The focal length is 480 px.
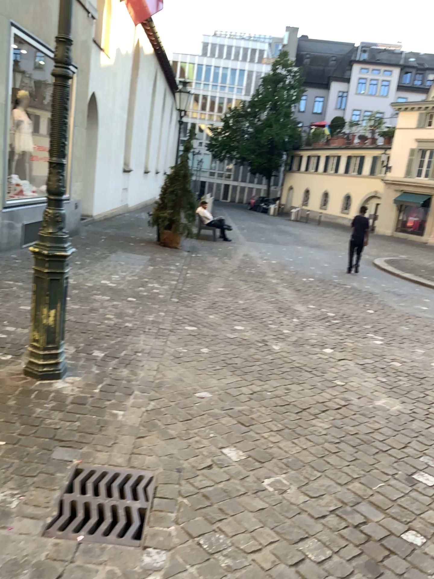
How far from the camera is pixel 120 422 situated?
8.74 feet

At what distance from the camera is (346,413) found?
128 inches

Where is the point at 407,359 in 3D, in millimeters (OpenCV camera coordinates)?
(1862, 746, 4730)

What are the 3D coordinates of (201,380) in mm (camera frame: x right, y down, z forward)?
(-108, 698, 3492)

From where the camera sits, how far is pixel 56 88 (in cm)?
286

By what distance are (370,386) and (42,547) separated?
282 centimetres

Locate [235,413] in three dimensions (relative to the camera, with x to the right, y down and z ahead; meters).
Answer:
(0.12, 0.81, 3.01)

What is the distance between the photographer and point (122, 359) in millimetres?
3650

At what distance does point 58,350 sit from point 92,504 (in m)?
1.62

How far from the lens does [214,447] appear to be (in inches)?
100

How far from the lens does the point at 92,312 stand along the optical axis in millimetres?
4809

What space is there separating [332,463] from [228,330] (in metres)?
2.44

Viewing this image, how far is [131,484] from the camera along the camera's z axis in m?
2.14

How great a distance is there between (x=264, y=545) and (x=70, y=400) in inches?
57.4

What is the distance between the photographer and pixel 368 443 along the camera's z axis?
286 centimetres

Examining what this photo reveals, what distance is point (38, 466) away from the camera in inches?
84.6

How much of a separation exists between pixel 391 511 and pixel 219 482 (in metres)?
0.80

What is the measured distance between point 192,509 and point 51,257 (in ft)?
5.61
